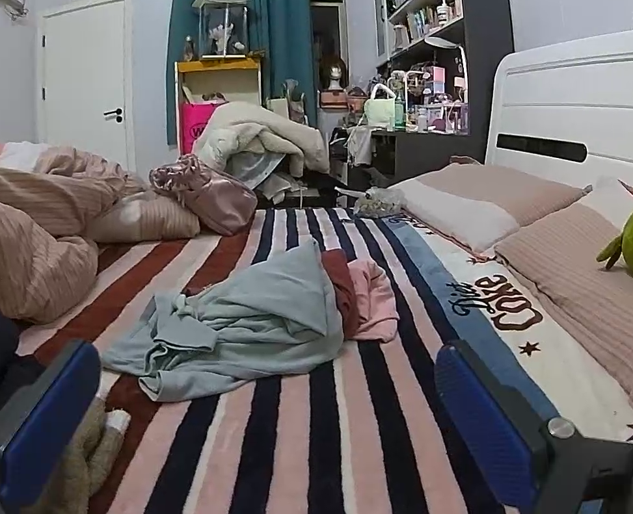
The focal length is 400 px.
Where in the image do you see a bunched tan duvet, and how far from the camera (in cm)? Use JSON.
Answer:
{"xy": [9, 235], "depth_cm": 46.3}

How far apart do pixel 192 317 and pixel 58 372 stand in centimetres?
45.6

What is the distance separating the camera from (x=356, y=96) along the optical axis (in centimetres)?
284.5

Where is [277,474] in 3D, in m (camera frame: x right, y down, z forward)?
(-0.031, 0.206, 0.337)

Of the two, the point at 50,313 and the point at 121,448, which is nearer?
the point at 121,448

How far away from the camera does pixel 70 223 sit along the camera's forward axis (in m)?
0.712

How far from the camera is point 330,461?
0.356 meters

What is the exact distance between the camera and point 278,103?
107.60 inches

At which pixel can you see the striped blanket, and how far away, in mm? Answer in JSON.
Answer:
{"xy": [289, 488], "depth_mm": 320}

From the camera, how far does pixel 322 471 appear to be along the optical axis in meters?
0.343

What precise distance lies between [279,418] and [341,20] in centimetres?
317.4

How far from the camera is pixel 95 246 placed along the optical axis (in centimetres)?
86.6

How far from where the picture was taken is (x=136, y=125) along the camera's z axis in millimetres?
2851

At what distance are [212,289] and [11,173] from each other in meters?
0.425

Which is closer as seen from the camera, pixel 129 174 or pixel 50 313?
pixel 50 313

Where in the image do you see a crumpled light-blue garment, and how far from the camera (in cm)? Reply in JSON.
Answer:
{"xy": [234, 330], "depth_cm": 52.0}

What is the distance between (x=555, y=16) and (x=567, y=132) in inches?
20.76

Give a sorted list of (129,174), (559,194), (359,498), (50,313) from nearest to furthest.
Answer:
(359,498) → (50,313) → (559,194) → (129,174)

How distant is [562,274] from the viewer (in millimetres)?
640

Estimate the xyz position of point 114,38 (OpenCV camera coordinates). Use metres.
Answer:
(-1.612, -1.776, 2.589)
